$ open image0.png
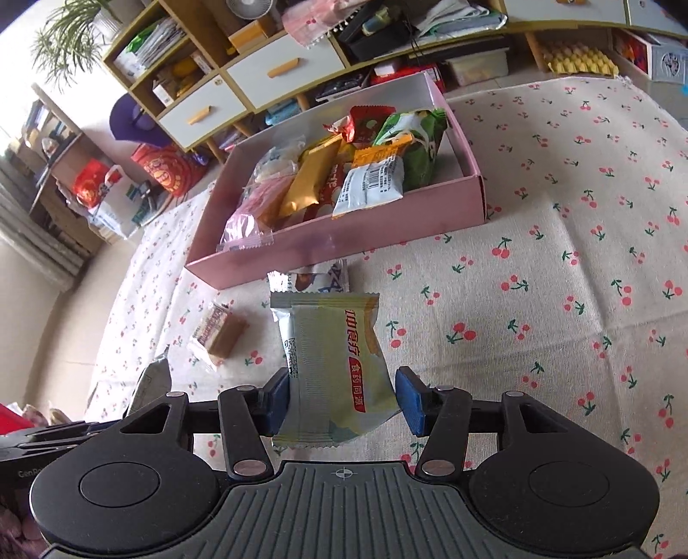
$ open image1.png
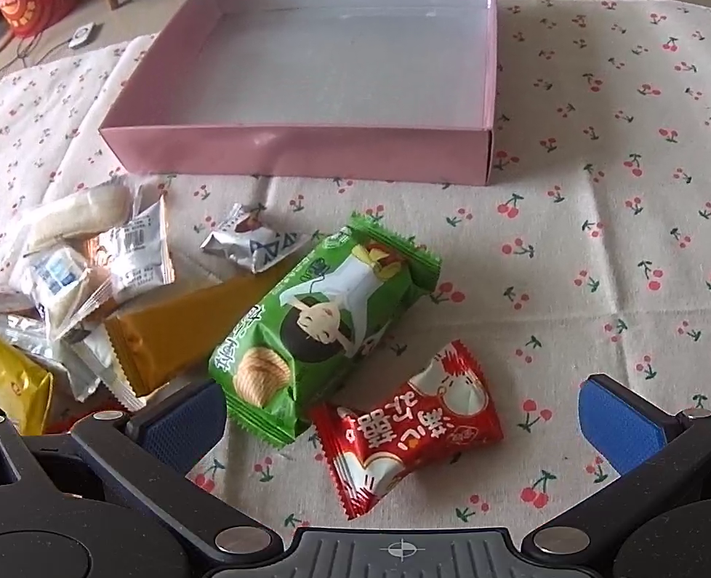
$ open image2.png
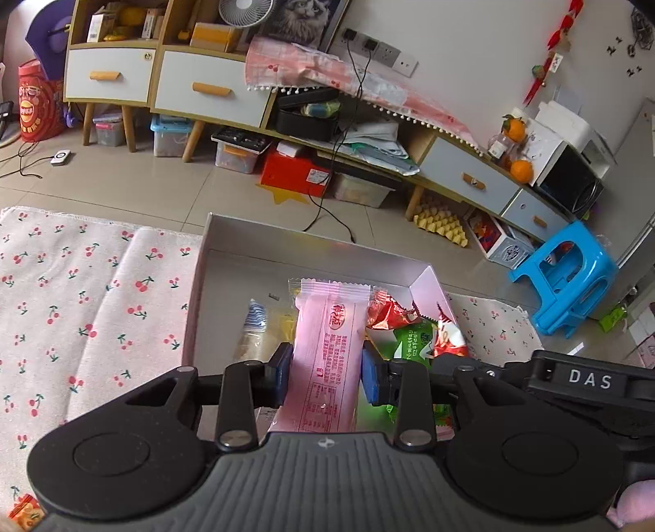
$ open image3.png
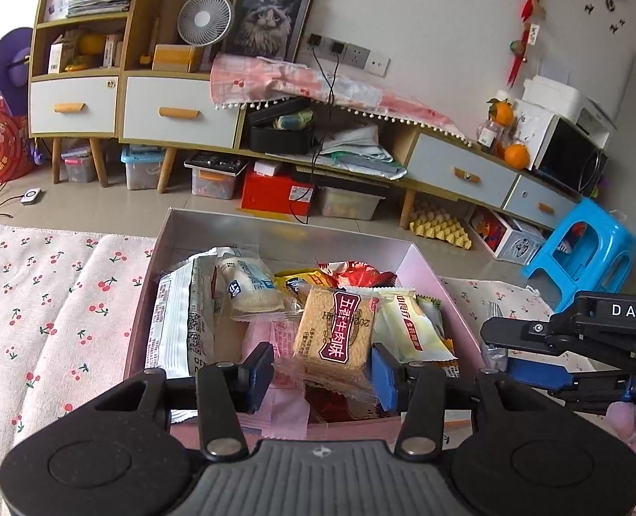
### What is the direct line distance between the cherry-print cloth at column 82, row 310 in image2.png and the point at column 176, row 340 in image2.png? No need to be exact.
9 cm

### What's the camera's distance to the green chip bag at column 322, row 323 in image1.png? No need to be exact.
23 cm

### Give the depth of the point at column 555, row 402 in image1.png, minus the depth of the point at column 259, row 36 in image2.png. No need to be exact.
-52 cm

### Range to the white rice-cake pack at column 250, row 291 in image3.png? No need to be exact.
21 cm

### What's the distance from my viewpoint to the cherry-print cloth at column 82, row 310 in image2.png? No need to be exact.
19 cm

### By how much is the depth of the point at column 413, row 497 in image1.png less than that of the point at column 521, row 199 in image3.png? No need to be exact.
92 cm

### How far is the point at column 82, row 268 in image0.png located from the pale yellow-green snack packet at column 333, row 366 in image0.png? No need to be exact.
269 cm

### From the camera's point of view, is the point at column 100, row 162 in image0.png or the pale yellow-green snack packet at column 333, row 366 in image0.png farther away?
the point at column 100, row 162 in image0.png

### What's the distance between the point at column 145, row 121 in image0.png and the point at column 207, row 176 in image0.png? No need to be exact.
42 cm

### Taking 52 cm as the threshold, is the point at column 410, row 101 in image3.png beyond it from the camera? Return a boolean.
true

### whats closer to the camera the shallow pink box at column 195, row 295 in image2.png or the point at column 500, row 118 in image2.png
the shallow pink box at column 195, row 295 in image2.png

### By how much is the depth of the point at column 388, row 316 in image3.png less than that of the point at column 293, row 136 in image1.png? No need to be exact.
7 cm

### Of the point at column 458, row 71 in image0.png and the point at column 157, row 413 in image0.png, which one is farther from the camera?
the point at column 458, row 71 in image0.png

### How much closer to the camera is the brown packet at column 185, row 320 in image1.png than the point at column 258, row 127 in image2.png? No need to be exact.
60 cm

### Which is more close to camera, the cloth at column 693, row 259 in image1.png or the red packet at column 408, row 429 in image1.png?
the red packet

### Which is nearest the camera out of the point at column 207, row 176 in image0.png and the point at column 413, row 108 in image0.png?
the point at column 413, row 108 in image0.png

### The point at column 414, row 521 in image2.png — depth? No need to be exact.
4 cm

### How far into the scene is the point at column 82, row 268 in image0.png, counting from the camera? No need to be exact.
187 cm

